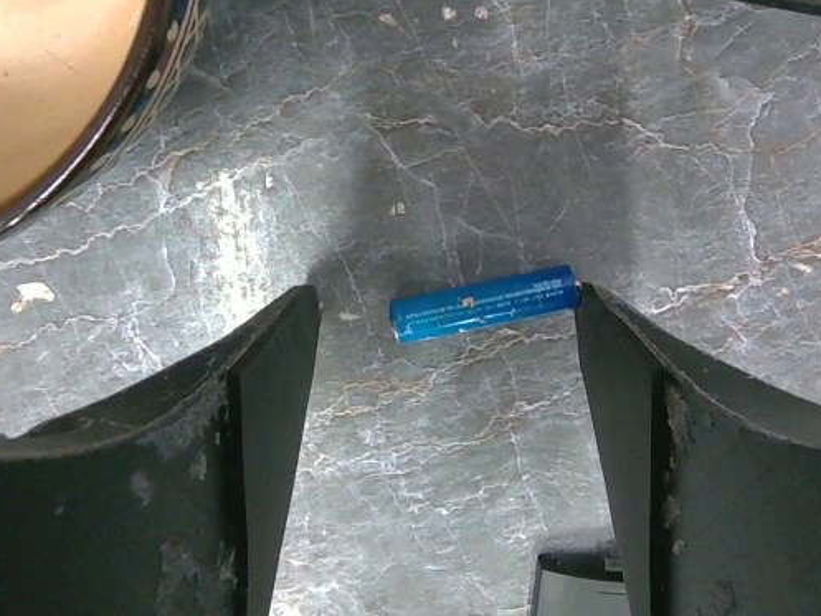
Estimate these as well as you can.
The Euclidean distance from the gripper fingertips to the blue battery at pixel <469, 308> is 0.006 meters.
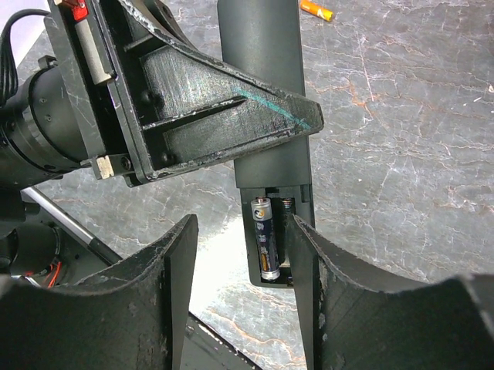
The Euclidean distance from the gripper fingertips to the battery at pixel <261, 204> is 0.013 meters.
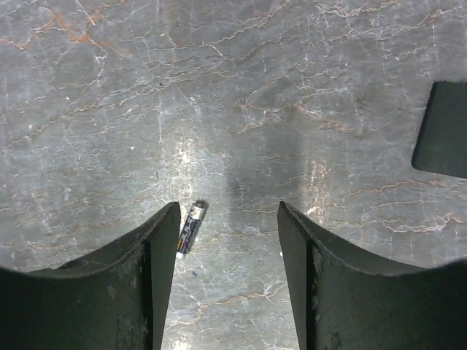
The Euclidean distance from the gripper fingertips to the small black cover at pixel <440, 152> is 0.142 meters.
